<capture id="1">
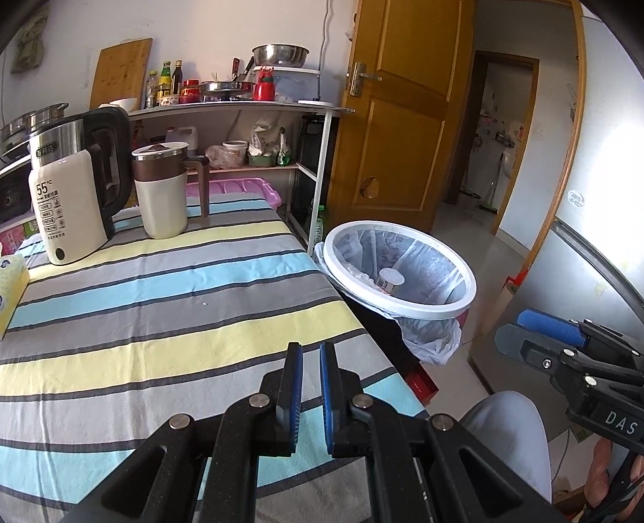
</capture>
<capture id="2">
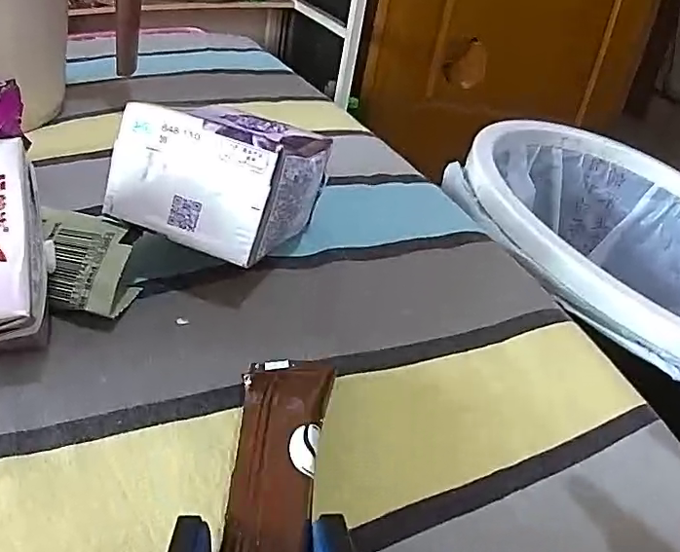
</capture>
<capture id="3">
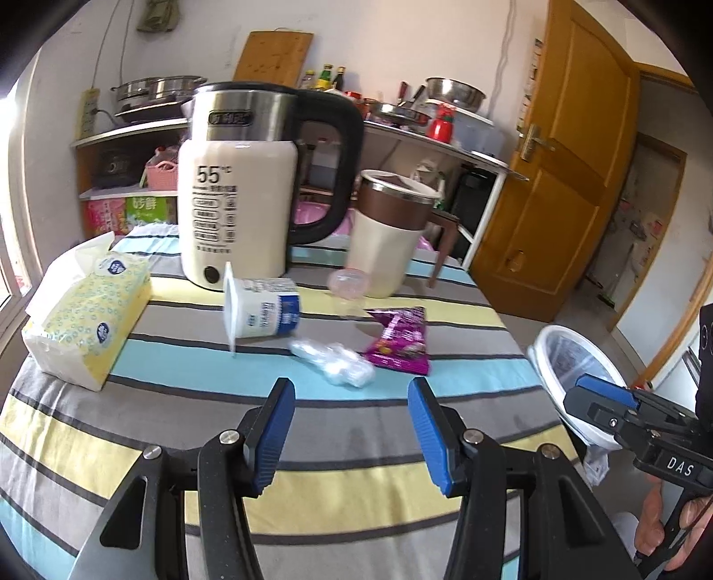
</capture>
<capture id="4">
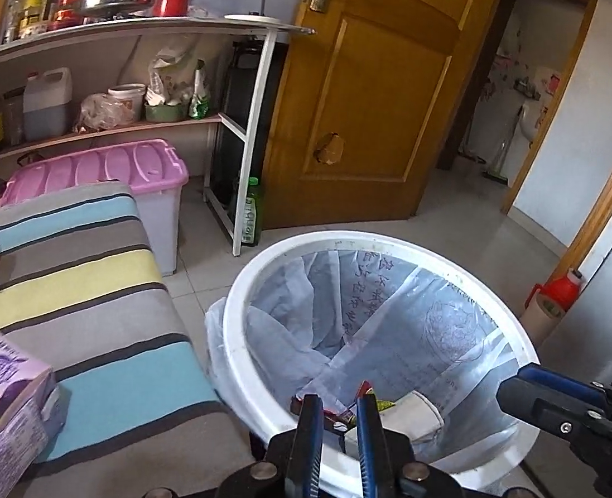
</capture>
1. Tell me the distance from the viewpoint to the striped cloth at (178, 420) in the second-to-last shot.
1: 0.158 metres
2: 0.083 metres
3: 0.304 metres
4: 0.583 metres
1: 0.158 metres
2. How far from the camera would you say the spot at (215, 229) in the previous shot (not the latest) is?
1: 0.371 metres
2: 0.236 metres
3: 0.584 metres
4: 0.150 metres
2: 0.236 metres
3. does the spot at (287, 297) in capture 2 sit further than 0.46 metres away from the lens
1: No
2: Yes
1: No
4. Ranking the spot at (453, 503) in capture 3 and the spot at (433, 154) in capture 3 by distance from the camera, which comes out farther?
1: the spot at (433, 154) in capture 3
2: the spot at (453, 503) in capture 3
1: the spot at (433, 154) in capture 3
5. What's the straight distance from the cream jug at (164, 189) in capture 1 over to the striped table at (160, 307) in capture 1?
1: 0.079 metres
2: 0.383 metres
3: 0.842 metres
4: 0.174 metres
4: 0.174 metres
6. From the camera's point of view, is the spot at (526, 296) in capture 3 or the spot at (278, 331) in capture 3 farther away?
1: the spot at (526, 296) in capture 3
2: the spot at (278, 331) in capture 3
1: the spot at (526, 296) in capture 3
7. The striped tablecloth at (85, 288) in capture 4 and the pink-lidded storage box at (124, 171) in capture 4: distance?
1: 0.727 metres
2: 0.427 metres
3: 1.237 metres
1: 0.727 metres
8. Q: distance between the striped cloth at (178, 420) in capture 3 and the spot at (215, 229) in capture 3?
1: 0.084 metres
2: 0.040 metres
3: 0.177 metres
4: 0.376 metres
3: 0.177 metres
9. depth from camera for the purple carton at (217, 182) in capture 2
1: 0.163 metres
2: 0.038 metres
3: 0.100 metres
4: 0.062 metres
1: 0.163 metres
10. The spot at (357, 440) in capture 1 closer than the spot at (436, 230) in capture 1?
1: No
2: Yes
2: Yes
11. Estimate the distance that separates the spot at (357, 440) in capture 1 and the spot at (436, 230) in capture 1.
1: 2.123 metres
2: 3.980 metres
1: 2.123 metres
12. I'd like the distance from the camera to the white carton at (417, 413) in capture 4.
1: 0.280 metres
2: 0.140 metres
1: 0.280 metres
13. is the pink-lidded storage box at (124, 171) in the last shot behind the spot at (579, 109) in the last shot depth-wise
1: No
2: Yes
1: No
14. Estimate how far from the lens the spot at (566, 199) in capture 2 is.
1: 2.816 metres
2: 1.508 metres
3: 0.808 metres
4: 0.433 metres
4: 0.433 metres
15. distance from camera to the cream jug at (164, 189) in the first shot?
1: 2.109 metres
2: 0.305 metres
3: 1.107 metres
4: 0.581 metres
2: 0.305 metres
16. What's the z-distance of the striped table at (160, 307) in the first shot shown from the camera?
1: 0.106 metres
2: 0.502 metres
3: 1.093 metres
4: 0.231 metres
4: 0.231 metres
